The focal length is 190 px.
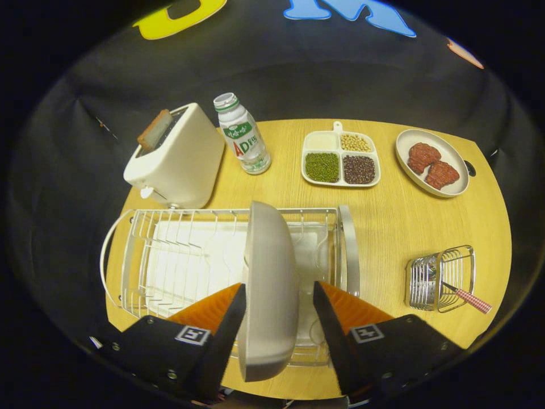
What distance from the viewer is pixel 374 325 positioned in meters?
0.060

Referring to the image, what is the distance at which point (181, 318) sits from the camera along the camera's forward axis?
80mm

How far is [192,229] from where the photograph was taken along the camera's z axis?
0.337m

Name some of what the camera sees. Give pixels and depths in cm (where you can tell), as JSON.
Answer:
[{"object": "dish rack", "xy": [186, 255], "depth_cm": 31.5}, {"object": "plate", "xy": [268, 284]}, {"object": "wire basket", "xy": [439, 278]}]

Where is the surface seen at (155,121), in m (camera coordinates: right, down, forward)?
(-0.228, -0.186, 0.271)

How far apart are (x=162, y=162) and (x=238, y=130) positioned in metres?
0.131

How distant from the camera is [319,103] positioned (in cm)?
42.0

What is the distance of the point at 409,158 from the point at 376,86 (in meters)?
0.240

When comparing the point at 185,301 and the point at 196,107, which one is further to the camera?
the point at 196,107

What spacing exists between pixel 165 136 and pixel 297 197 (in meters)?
0.278

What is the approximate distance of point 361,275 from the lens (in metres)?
0.242

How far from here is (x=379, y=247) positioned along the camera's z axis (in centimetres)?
25.4

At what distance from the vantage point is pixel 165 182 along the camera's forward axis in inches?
10.31

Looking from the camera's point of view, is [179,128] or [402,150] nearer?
[179,128]

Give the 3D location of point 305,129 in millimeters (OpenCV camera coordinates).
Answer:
(78, -209, 415)

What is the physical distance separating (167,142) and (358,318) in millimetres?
337

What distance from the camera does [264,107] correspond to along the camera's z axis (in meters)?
0.454

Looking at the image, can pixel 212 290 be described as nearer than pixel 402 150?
Yes
